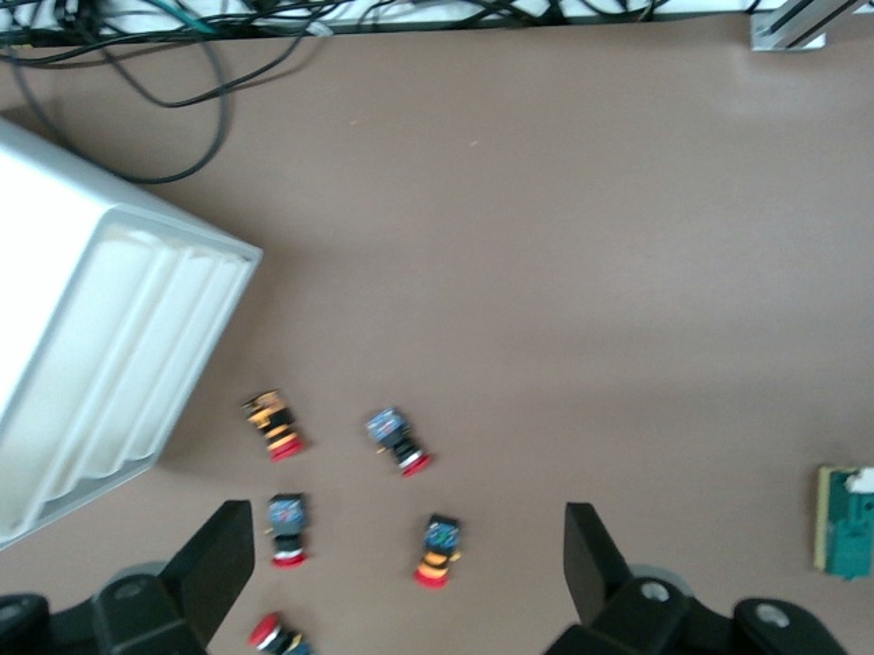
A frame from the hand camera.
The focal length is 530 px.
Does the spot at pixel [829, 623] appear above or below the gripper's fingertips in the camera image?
In the camera image, the spot at pixel [829, 623] is below the gripper's fingertips.
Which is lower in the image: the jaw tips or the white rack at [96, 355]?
In the image, the jaw tips appear lower than the white rack at [96, 355].
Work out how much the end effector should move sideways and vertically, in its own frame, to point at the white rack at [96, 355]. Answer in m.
Move the gripper 0.252m to the left and 0.025m up.
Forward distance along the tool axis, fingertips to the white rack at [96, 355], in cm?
Around 23.7cm forward.
